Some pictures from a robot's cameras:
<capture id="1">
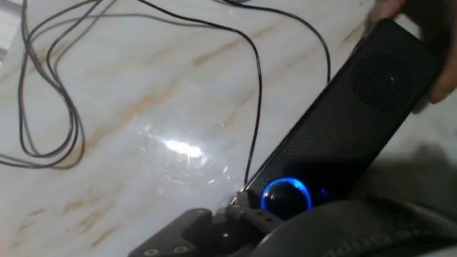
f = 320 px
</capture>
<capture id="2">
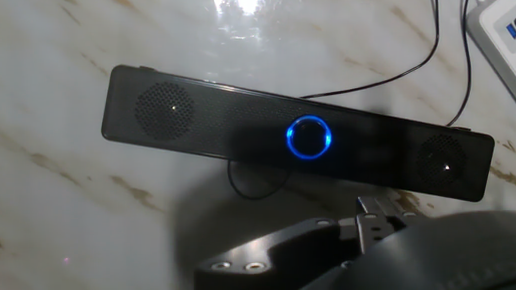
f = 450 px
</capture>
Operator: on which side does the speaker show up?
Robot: Left.
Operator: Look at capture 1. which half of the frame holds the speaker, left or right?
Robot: Right.
